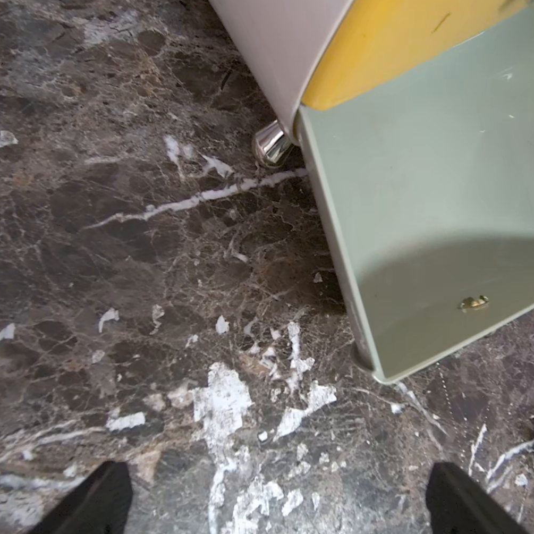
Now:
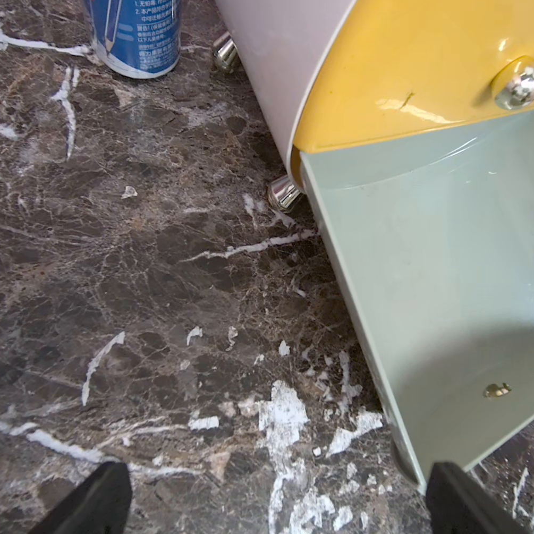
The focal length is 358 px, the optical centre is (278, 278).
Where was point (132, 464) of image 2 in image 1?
[38, 480]
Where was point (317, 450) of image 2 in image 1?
[263, 434]
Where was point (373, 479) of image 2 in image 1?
[325, 457]
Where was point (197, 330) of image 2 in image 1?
[112, 313]
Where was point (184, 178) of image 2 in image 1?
[83, 117]
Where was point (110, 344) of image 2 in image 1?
out of view
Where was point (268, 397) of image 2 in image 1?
[204, 383]
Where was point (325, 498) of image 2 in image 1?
[272, 484]
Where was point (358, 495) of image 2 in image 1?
[309, 476]
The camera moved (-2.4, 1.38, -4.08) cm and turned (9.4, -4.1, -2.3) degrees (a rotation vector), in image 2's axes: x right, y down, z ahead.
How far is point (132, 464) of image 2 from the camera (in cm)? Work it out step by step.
Match in image 1: (38, 480)
Lens distortion: small, but non-square pixels can throw off triangulation
Estimated depth ≈ 20.1 cm
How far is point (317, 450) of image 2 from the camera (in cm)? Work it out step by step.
Match in image 1: (263, 434)
Lens distortion: small, but non-square pixels can throw off triangulation
Estimated depth ≈ 23.5 cm
